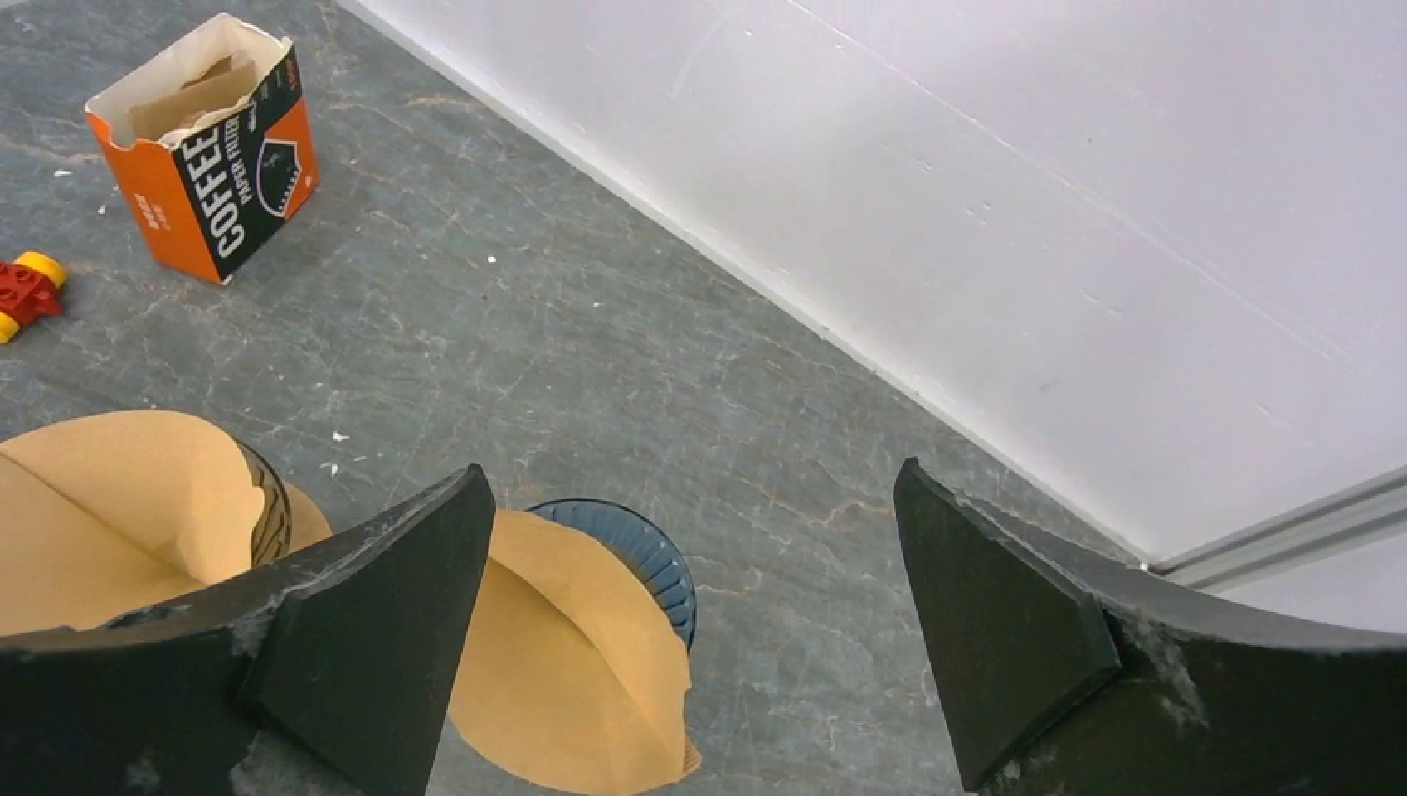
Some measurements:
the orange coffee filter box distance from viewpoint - 0.461 m
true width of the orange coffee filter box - 0.140 m
